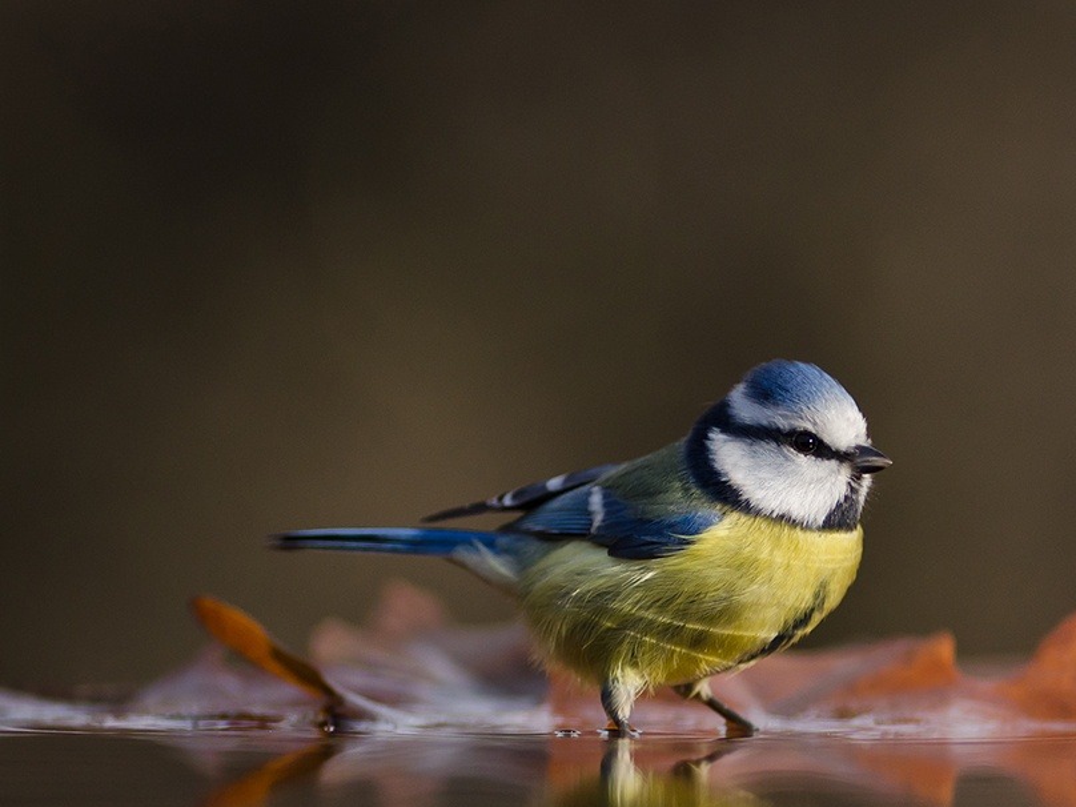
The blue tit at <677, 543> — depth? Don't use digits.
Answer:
forty-six centimetres
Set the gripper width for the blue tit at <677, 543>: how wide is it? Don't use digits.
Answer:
five centimetres
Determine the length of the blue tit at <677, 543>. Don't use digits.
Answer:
eleven centimetres
